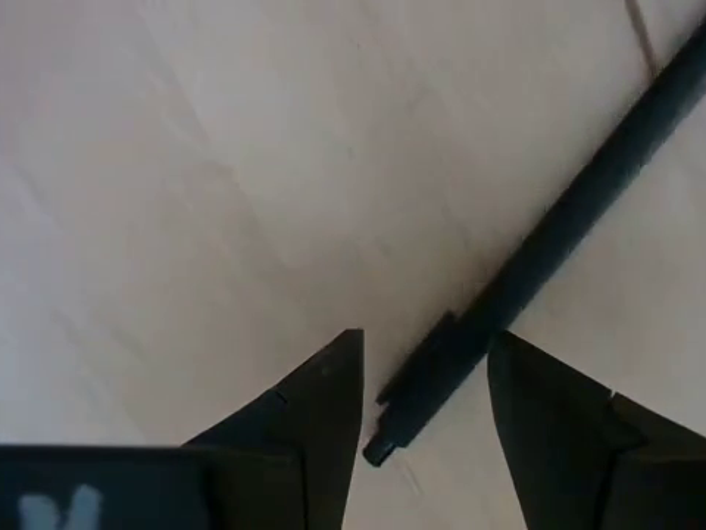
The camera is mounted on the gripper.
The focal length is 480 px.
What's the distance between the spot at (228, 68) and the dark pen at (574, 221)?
They're about 9 cm apart.
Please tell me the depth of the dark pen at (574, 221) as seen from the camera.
Around 10 cm.
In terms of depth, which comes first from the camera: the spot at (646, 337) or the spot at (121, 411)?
It looks like the spot at (646, 337) is nearer.
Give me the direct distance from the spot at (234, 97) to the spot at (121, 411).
9 cm
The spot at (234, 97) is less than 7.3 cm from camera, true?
No.
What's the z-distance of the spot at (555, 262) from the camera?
About 11 cm from the camera.
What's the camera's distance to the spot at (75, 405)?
Depth: 13 cm.
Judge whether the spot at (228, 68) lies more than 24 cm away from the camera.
No.
